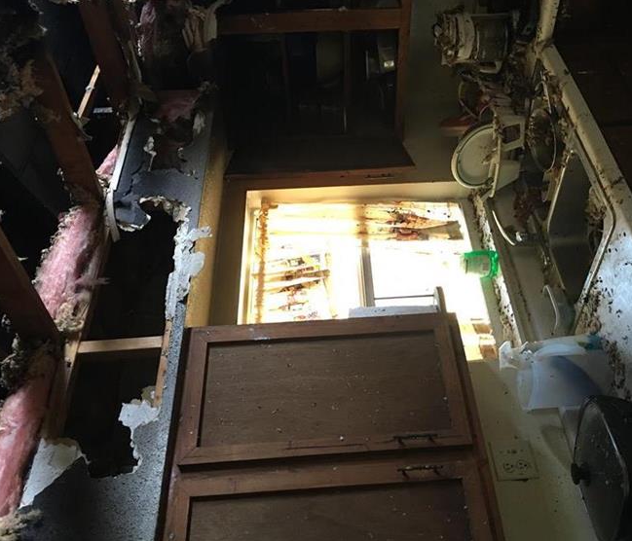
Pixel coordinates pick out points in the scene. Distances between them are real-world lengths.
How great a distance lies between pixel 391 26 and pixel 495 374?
1428 mm

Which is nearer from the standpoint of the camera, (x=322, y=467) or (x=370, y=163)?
(x=322, y=467)

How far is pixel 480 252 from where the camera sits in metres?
2.42

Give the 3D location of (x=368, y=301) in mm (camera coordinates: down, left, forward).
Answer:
(127, -218, 2474)

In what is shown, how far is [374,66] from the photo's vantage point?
2677mm

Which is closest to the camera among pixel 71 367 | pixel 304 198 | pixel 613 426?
pixel 613 426

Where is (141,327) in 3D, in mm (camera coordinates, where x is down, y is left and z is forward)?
(236, 720, 2477)

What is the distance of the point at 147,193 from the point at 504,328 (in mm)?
1448

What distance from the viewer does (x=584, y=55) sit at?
2124 millimetres

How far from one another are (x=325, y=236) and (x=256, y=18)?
941 mm

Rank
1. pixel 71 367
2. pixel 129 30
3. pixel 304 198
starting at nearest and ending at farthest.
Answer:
1. pixel 71 367
2. pixel 129 30
3. pixel 304 198

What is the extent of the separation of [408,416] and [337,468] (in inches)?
9.6

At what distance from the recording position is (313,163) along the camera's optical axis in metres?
2.66

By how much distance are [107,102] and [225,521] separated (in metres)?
2.00

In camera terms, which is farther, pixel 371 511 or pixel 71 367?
pixel 71 367

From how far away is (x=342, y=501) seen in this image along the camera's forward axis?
153 centimetres

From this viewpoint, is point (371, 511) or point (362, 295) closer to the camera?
point (371, 511)

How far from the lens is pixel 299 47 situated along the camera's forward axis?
8.69ft

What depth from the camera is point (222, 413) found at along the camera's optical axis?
1.67 meters

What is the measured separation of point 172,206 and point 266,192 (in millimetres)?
626

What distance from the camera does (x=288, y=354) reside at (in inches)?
69.8

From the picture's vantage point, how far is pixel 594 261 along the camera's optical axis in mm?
1852

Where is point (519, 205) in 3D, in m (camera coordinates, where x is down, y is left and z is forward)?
(-0.26, -0.83, 2.43)
